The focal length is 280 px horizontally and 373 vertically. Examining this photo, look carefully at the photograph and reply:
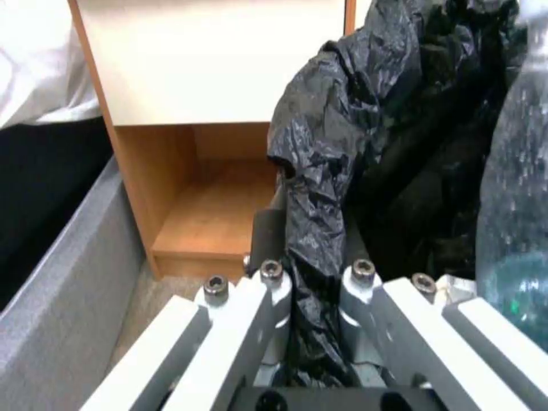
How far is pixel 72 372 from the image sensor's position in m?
0.39

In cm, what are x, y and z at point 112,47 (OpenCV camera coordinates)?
(-22.6, -16.7, 38.8)

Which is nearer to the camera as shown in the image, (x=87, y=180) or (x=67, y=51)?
(x=67, y=51)

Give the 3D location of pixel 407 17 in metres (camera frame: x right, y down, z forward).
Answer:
(0.066, -0.070, 0.136)

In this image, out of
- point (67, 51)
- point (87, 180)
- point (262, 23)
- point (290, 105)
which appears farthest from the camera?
point (87, 180)

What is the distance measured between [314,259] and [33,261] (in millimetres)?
455

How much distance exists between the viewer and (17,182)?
0.37 m

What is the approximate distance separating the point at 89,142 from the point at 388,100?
549mm

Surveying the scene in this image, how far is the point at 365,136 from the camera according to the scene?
0.407ft

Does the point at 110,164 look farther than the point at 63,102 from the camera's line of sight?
Yes

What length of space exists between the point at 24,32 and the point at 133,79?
14.9 centimetres

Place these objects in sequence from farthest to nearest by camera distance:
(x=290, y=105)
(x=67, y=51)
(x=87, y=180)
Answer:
1. (x=87, y=180)
2. (x=67, y=51)
3. (x=290, y=105)

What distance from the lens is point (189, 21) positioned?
362 mm

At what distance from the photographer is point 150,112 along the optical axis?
431 mm

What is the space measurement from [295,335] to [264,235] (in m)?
0.03

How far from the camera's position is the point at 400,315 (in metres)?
0.07

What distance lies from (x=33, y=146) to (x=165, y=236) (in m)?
0.26

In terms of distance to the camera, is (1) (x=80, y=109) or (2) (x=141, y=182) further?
(2) (x=141, y=182)

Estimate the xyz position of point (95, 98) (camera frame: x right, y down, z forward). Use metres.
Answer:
(-0.305, -0.138, 0.474)

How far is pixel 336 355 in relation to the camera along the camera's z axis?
0.10m

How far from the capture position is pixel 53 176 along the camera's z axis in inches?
16.77

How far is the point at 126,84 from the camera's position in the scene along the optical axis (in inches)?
16.28

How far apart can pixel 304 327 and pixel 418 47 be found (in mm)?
114
